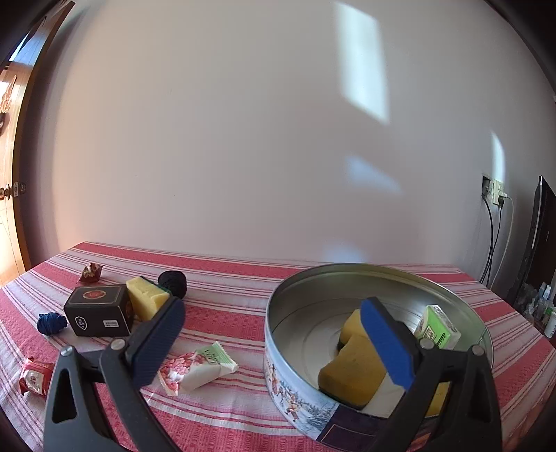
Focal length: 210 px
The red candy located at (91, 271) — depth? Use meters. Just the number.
0.250

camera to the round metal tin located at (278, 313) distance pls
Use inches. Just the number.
8.4

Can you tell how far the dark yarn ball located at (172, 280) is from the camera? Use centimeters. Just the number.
25.8

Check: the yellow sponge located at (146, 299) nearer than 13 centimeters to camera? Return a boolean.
false

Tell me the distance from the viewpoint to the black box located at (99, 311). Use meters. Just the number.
0.159

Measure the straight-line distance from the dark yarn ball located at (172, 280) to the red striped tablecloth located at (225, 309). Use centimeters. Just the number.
8.1

